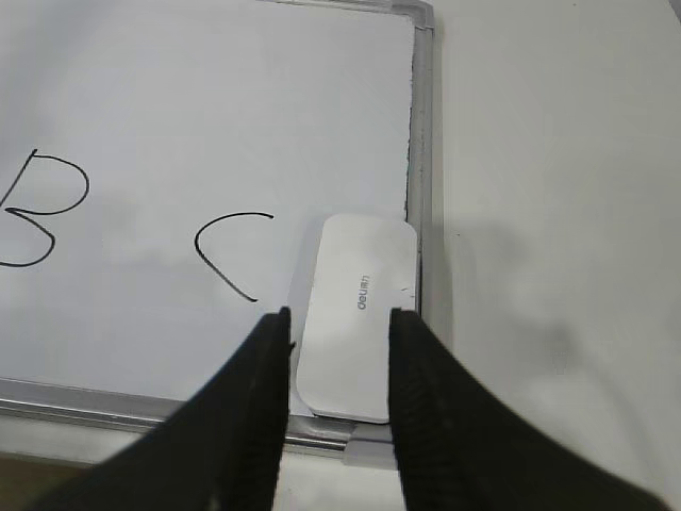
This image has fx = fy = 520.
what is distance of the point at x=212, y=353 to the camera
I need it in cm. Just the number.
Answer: 31.3
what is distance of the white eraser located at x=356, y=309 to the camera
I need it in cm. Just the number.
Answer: 29.8
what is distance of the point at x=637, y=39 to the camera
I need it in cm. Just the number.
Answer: 53.6
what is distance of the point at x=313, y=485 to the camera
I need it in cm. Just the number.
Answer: 28.3
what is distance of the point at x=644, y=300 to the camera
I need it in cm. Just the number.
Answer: 35.6
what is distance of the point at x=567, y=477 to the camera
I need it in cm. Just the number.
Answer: 6.1
